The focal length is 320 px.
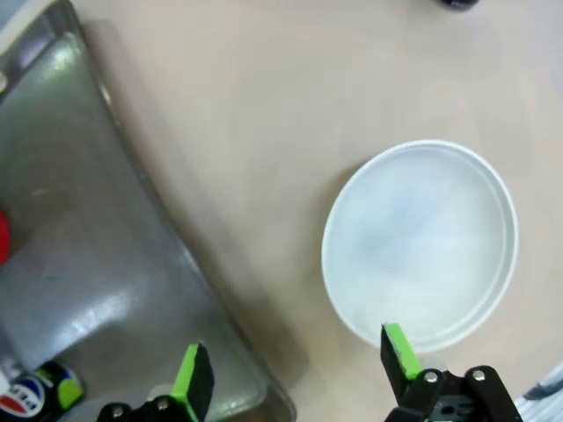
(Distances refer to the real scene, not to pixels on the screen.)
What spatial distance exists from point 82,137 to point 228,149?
0.337 ft

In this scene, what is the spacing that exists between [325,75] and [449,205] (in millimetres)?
127

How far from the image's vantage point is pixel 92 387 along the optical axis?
20.9 cm

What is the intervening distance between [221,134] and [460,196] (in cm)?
17.5

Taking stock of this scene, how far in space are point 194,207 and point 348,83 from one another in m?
0.132

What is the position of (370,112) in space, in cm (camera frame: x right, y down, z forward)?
(6.5, -7.1, 20.0)

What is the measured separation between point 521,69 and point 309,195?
8.98 inches

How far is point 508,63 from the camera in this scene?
198 mm

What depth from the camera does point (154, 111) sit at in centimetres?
19.4

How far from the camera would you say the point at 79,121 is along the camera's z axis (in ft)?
0.604

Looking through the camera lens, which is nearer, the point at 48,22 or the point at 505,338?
the point at 48,22

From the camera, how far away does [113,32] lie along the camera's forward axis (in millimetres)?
186

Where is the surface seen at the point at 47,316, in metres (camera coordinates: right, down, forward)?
(-0.178, 0.078, 0.198)

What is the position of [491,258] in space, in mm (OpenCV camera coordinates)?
(174, 32, 214)

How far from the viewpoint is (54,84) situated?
0.179m

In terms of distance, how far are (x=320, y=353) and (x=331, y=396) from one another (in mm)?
44

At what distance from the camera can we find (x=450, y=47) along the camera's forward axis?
0.195 m

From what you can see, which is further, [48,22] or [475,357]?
[475,357]

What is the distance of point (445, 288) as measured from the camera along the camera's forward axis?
0.696ft

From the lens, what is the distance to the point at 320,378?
0.221 m
